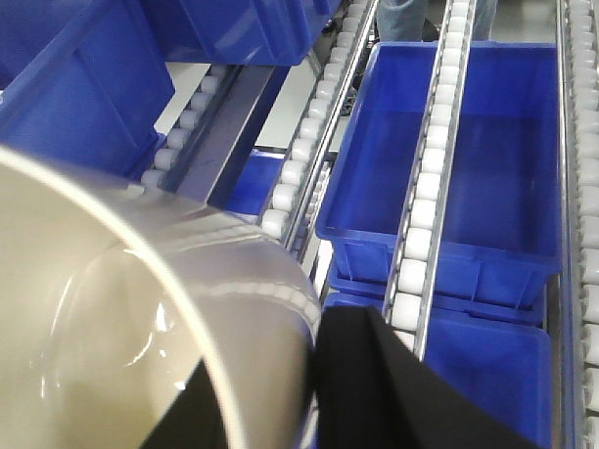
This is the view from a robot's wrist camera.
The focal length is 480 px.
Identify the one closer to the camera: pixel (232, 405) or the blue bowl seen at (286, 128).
I don't see any blue bowl in this image.
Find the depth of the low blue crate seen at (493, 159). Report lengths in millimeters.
About 919 millimetres from the camera.
